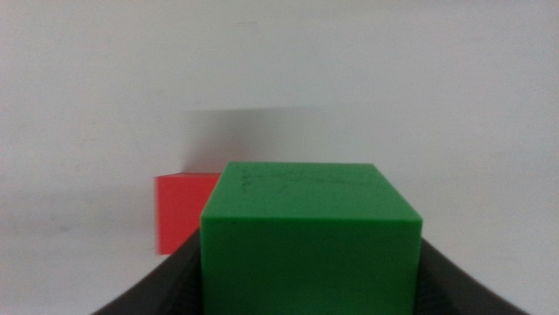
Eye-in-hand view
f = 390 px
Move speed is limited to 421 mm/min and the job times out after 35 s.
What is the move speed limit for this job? The move speed limit is 421 mm/min.
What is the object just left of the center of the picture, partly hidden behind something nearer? A red block
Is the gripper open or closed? The gripper looks closed around the green block, with a dark finger on each side of it.
Kindly provide the distance between the surface at <411, 119> and the spot @ <182, 213>. Approximately 17.4 centimetres
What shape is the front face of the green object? Roughly rectangular
